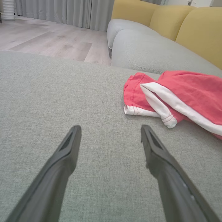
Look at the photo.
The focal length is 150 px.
Input: how far away is the garment at (209, 95) from the point at (184, 11)
Output: About 165.9 cm apart.
Input: From the camera's point of view, which is nearer: the point at (68, 41) or the garment at (209, 95)?
Output: The garment at (209, 95), I think.
Input: Based on this photo, what's the distance between the point at (127, 12) and the point at (37, 67)?
Output: roughly 268.8 cm
Input: What's the z-distance of the point at (37, 67) from the camera?
Output: Somewhere near 32.3 cm.
Input: Let me check the distance from the point at (87, 29) to the point at (131, 73).
Output: Somewhere around 331.1 cm.
Input: Could you check which is nearer to the camera, the point at (127, 12) or the point at (131, 73)?
Output: The point at (131, 73) is in front.
